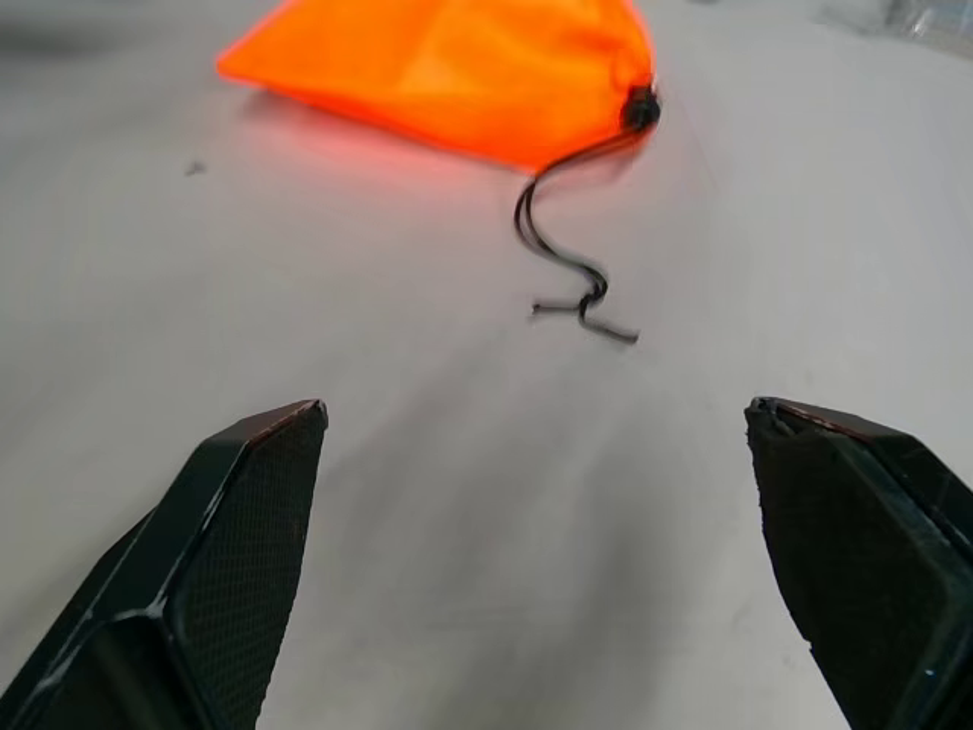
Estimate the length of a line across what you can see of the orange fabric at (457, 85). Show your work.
True size ≈ 16.5 cm
Edge pixels: (263, 85), (631, 85)
Size in the image = 631 - 263 = 368 px
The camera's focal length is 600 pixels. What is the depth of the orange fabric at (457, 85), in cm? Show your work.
Distance = focal length · true size / size in the image = 600 · 16.5 / 368 = 26.9 cm
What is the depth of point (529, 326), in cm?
21.9
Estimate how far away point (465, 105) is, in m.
0.261
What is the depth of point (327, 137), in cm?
27.2
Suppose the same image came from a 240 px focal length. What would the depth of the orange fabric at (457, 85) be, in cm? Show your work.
Distance = focal length · true size / size in the image = 240 · 16.5 / 368 = 10.8 cm
